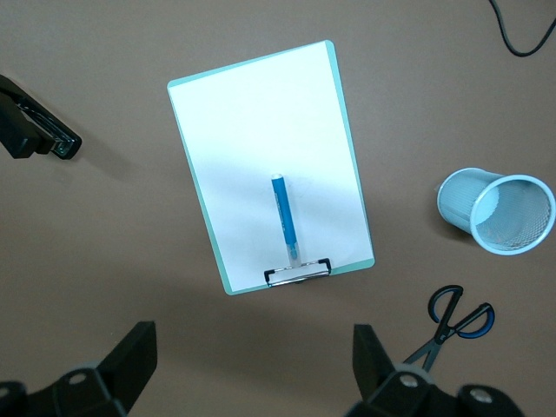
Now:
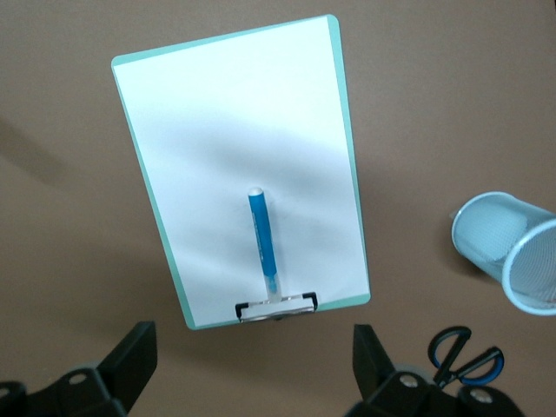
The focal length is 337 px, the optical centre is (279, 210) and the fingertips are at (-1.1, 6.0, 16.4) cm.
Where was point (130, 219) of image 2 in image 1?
[180, 204]
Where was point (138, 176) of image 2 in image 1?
[186, 170]
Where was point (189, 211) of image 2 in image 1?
[226, 195]
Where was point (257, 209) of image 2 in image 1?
[279, 189]
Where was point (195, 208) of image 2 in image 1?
[230, 192]
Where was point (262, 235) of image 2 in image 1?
[284, 211]
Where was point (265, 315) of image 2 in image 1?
[288, 280]
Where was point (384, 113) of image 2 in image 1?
[374, 110]
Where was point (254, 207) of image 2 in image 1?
[276, 188]
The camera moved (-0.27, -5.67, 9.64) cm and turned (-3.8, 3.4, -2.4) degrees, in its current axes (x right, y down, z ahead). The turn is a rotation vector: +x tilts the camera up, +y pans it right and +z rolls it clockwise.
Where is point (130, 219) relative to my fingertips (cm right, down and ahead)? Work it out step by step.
Match in image 1: (180, 204)
Lens distortion: small
Corrected for the turn = (180, 204) rotated by (3.8, -3.4, 2.4) degrees = (158, 177)
Parallax in y = 177 − 219 = -42 px
Pixels from centre = 177 − 210 = -33 px
Depth = (focal length × move down − pixels from centre × move ahead) ÷ parallax = (337 × (-5.67) − (-33) × 9.64) ÷ (-42) = (-1910.79 − (-318.12)) ÷ (-42) = -1592.67 ÷ (-42) = 37.9 cm
Right of the camera = (x − centre x) × depth ÷ focal length = (130 − 279) × 37.9 ÷ 337 = -16.8 cm
Down from the camera = (y − centre y) × depth ÷ focal length = (219 − 210) × 37.9 ÷ 337 = 1.0 cm
From the fingertips = (right, down, depth) − fingertips = (-16.8, 1.0, 37.9) − (-1.1, 6.0, 16.4) = (-15.7, -5.0, 21.5) cm
Would the fingertips close on that exact spot? no
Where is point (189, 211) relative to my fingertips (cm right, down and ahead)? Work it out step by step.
Match in image 1: (226, 195)
Lens distortion: small
Corrected for the turn = (226, 195) rotated by (3.8, -3.4, 2.4) degrees = (206, 170)
Parallax in y = 170 − 211 = -41 px
Pixels from centre = 170 − 210 = -40 px
Depth = (focal length × move down − pixels from centre × move ahead) ÷ parallax = (337 × (-5.67) − (-40) × 9.64) ÷ (-41) = (-1910.79 − (-385.6)) ÷ (-41) = -1525.19 ÷ (-41) = 37.2 cm
Right of the camera = (x − centre x) × depth ÷ focal length = (189 − 279) × 37.2 ÷ 337 = -9.9 cm
Down from the camera = (y − centre y) × depth ÷ focal length = (211 − 210) × 37.2 ÷ 337 = 0.1 cm
From the fingertips = (right, down, depth) − fingertips = (-9.9, 0.1, 37.2) − (-1.1, 6.0, 16.4) = (-8.8, -5.9, 20.8) cm
Would the fingertips close on that exact spot? no
